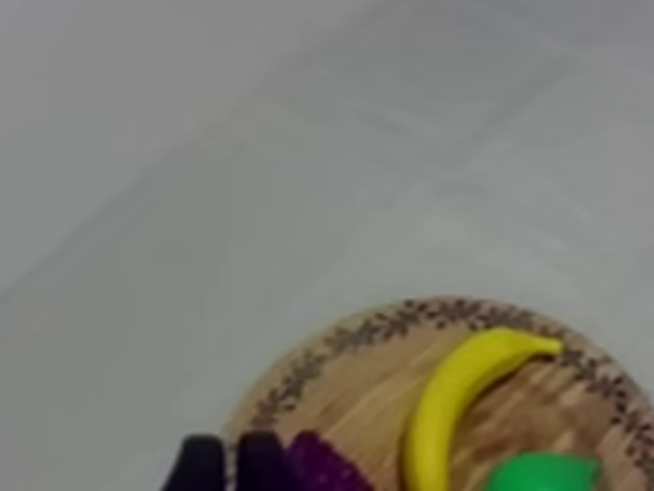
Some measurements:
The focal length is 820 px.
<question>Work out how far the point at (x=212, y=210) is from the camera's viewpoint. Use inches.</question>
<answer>28.0</answer>
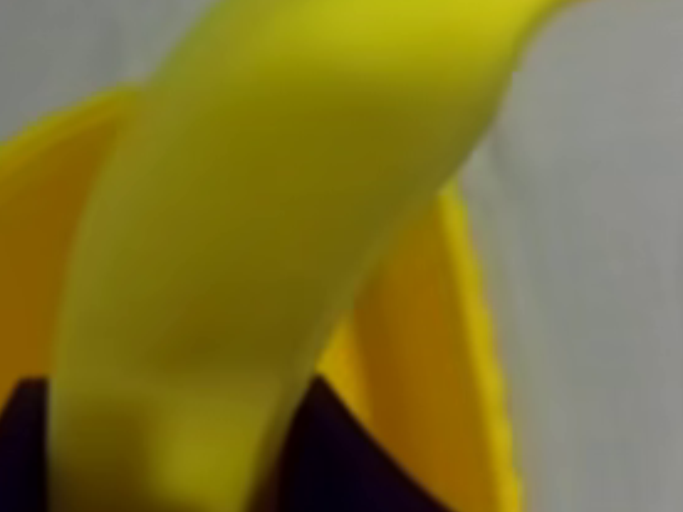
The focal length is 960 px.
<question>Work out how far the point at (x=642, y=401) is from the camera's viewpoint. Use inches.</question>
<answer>15.7</answer>
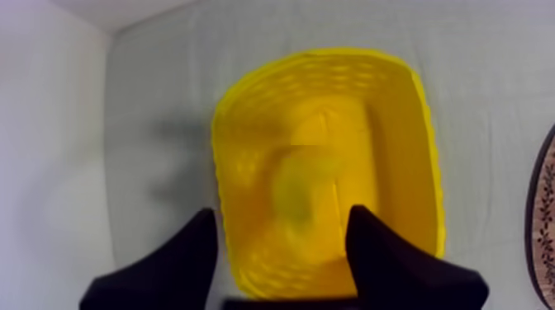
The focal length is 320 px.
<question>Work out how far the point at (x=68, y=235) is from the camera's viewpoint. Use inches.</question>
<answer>14.6</answer>
